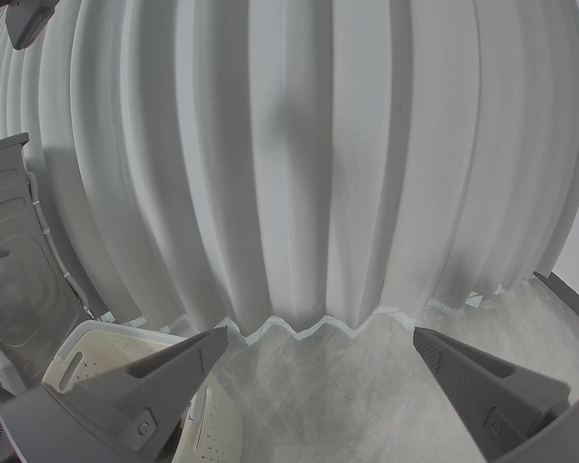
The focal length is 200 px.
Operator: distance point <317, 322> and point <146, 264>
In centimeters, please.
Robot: 66.3 cm
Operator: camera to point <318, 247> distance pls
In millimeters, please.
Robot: 577 mm
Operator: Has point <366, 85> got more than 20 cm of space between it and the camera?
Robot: Yes
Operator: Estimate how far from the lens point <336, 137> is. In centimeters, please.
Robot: 46.4 cm
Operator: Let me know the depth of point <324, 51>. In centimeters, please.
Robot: 35.8 cm
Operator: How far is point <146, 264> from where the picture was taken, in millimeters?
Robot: 644 mm
